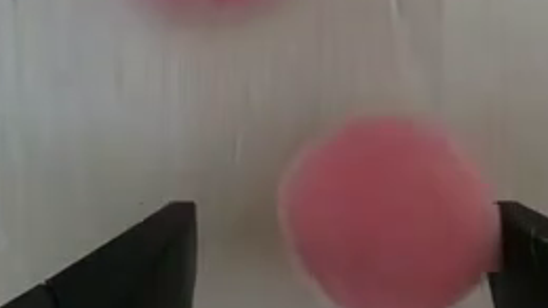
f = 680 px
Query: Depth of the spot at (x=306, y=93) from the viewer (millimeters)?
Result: about 115 millimeters
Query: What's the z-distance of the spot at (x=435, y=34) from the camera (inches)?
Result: about 4 inches
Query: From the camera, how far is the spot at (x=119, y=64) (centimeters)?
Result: about 11 centimeters
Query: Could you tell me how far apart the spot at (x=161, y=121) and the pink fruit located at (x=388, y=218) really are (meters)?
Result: about 0.04 meters
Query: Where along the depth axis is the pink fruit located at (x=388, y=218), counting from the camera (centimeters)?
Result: about 10 centimeters
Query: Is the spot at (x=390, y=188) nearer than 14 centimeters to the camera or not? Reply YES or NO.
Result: YES
